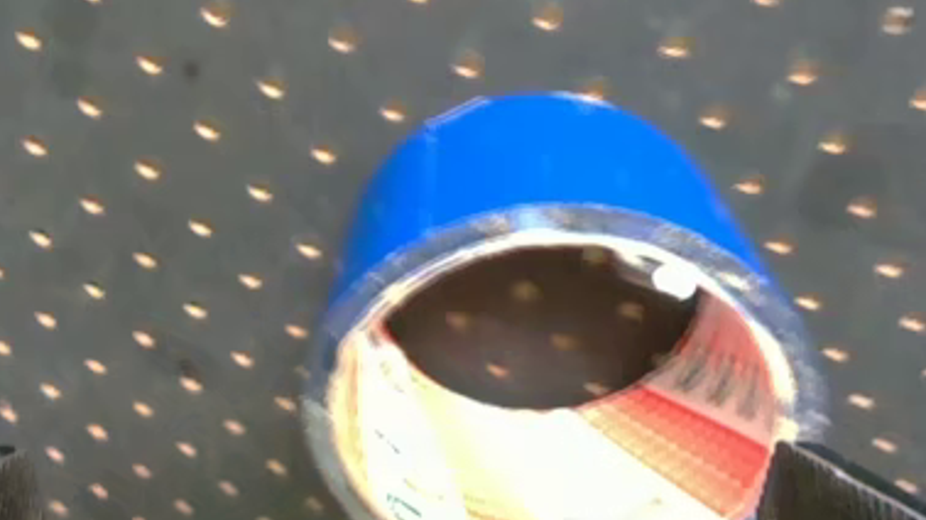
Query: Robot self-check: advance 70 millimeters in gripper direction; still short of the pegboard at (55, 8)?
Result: yes
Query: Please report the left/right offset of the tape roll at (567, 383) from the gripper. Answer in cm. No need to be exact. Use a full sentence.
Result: Seen from the wrist camera, the tape roll at (567, 383) is offset from the fingertips by 4 centimeters right.
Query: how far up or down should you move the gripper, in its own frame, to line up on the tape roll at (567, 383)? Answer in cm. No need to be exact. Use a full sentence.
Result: The up/down offset of the tape roll at (567, 383) from the tool axis, in gripper coordinates, is 6 centimeters down.
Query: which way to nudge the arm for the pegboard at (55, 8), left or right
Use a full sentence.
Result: With respect to the fingers, the pegboard at (55, 8) is located on the left.
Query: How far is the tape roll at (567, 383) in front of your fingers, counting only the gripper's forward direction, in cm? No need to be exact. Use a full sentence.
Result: For the fingertips to be even with the tape roll at (567, 383), the arm must advance 8 centimeters.
